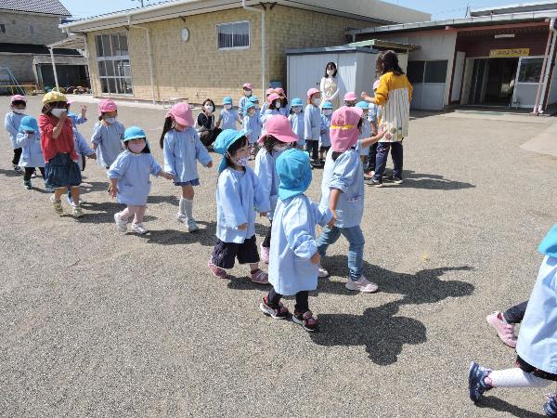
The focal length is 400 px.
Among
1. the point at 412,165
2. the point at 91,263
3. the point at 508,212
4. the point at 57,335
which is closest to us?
the point at 57,335

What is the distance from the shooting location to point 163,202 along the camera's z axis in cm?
614

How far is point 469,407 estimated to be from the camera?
2.35 meters

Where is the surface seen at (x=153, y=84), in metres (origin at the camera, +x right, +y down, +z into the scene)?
(-6.15, -6.15, 19.73)

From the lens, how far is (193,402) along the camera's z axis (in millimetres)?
2395

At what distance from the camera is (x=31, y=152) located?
655 cm

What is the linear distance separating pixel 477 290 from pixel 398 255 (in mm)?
879

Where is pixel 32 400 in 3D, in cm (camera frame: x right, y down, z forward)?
(-148, 115, 241)

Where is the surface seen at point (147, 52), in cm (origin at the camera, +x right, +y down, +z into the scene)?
(-642, -765, 1959)

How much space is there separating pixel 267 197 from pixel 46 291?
86.1 inches

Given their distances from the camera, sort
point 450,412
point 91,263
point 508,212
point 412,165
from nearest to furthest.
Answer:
1. point 450,412
2. point 91,263
3. point 508,212
4. point 412,165

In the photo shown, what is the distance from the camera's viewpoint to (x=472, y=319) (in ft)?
10.4

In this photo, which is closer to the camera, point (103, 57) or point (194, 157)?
point (194, 157)

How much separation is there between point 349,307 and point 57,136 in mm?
4123

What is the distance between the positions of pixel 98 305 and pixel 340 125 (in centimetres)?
254

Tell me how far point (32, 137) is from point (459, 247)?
6.55 metres

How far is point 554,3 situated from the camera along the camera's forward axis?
1909 cm

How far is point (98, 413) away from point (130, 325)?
871mm

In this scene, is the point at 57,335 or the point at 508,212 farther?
the point at 508,212

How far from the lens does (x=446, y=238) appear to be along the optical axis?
4.67 meters

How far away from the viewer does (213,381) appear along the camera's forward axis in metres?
2.56

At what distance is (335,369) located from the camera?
2662 millimetres

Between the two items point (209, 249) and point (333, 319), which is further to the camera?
point (209, 249)
